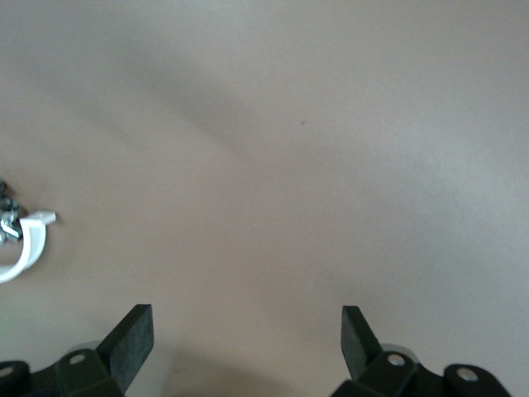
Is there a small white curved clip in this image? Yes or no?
yes
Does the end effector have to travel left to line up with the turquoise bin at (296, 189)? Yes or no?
can't see any turquoise bin
